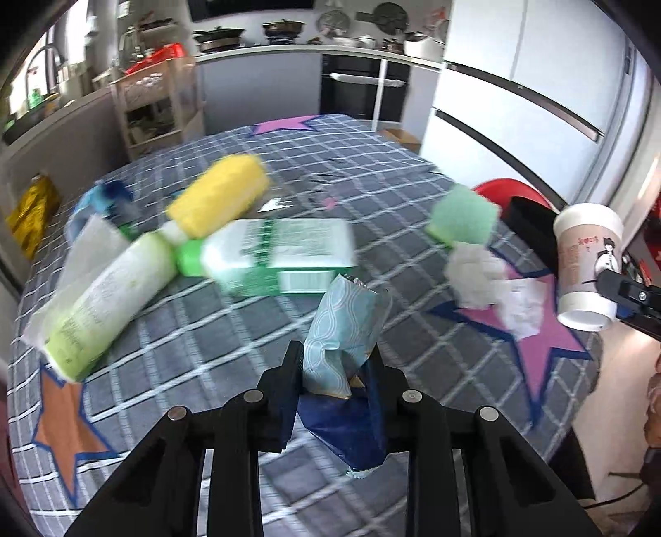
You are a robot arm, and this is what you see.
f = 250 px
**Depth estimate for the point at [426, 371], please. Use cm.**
17.8 cm

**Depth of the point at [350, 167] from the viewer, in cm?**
36.9 cm

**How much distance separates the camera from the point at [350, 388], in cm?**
10.3 cm

